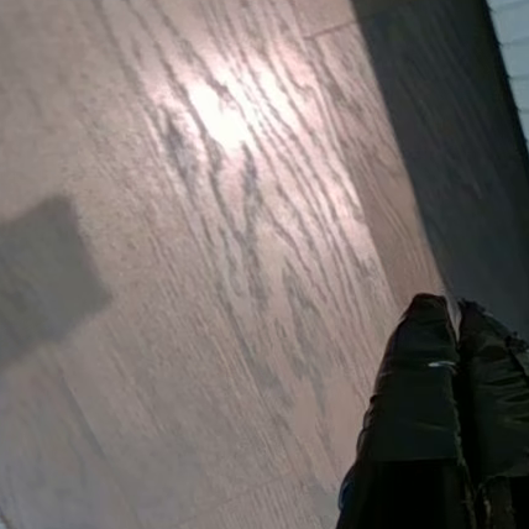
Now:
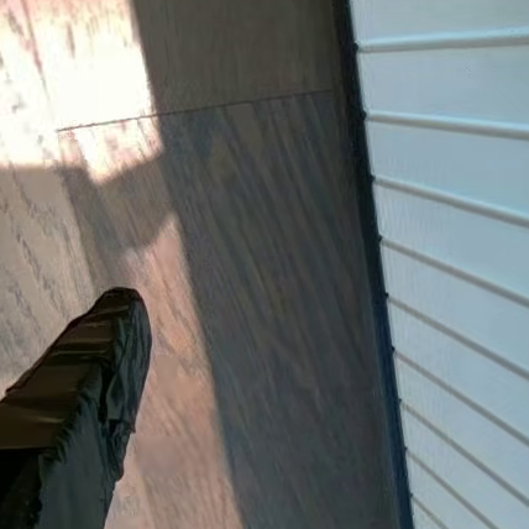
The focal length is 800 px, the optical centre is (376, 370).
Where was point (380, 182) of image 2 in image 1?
[494, 9]
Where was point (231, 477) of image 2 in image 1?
[431, 250]
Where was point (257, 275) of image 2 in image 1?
[429, 111]
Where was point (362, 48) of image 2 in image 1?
out of view
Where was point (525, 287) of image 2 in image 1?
out of view
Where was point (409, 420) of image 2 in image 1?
out of view
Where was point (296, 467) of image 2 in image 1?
[470, 240]
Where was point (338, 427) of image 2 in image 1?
[493, 209]
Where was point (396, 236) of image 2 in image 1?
[508, 36]
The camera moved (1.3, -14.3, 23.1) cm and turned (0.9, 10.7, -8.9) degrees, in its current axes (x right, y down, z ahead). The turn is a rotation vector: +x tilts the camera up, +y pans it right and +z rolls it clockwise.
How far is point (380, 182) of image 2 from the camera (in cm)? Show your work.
Same point in image 1: (494, 9)
Lens distortion: small
With the camera's turn undone = (494, 9) rotated by (-0.9, -10.7, 8.9) degrees = (396, 40)
Parallax in y = 40 − 182 = -142 px
Pixels from centre = 40 − 370 = -330 px
Depth = (focal length × move down − pixels from centre × move ahead) ÷ parallax = (800 × (-14.3) − (-330) × 23.1) ÷ (-142) = (-11440 − (-7623)) ÷ (-142) = -3817 ÷ (-142) = 26.9 cm
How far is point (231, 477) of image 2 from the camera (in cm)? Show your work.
Same point in image 1: (431, 250)
Lens distortion: small
With the camera's turn undone = (431, 250) rotated by (-0.9, -10.7, 8.9) degrees = (299, 261)
Parallax in y = 261 − 477 = -216 px
Pixels from centre = 261 − 370 = -109 px
Depth = (focal length × move down − pixels from centre × move ahead) ÷ parallax = (800 × (-14.3) − (-109) × 23.1) ÷ (-216) = (-11440 − (-2517.9)) ÷ (-216) = -8922.1 ÷ (-216) = 41.3 cm
